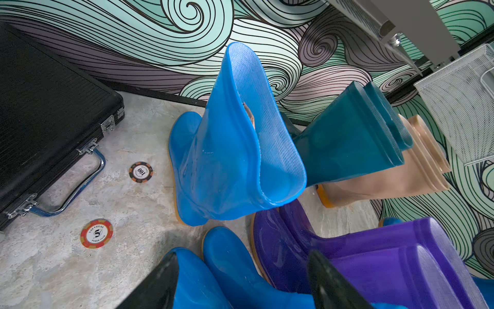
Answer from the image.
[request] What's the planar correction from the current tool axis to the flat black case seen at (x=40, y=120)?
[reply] 29.4 centimeters left / 2.1 centimeters up
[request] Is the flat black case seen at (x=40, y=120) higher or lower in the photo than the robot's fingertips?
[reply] higher
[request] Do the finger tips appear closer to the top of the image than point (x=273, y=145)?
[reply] no
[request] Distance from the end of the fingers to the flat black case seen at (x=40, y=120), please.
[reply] 34.7 centimeters
